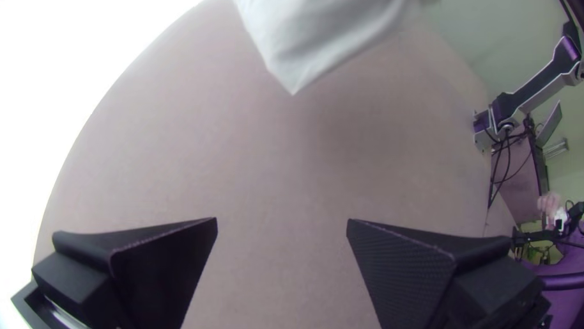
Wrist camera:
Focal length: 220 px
From the lens, the point at 394,96 is about three hundred forty-three millimetres away.
The estimated distance from the point at 206,245 to the point at 216,177 is one hundred sixty millimetres.
The distance of the point at 394,96 from the point at 399,66 is about eighty-seven millimetres.
The z-distance from the camera to the point at 386,256 is sixty-eight millimetres.
